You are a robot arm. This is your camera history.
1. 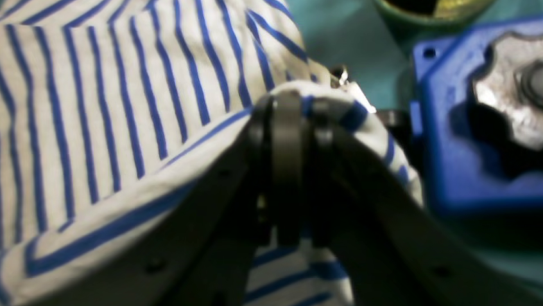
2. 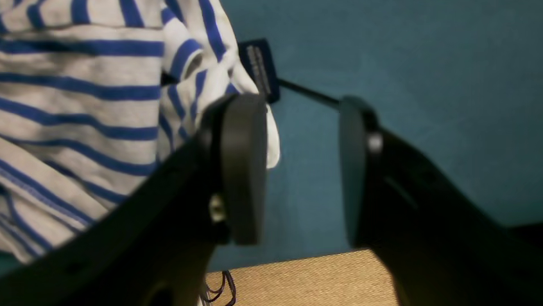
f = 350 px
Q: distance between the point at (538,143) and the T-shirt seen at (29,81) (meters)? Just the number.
0.256
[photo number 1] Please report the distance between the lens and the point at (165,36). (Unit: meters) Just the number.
0.263
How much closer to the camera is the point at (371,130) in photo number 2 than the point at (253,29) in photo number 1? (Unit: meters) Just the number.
0.162
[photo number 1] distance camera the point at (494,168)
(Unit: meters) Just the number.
0.157
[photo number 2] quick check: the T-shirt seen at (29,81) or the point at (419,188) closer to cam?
point at (419,188)
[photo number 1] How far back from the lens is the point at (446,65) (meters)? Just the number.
0.177
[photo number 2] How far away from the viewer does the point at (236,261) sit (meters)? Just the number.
0.204
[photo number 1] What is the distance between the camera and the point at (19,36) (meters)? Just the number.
0.284
